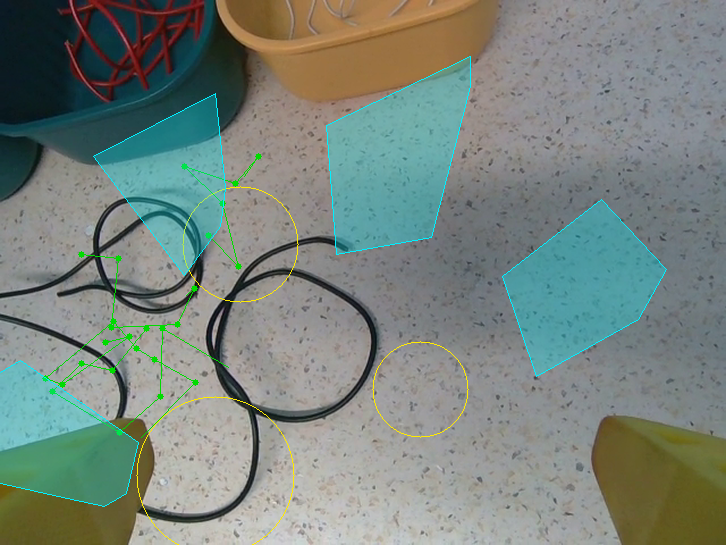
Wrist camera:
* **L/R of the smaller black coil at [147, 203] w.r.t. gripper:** left
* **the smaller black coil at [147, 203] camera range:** 27 centimeters
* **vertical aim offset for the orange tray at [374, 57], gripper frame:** 7 centimeters up
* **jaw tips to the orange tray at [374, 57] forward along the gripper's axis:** 20 centimeters
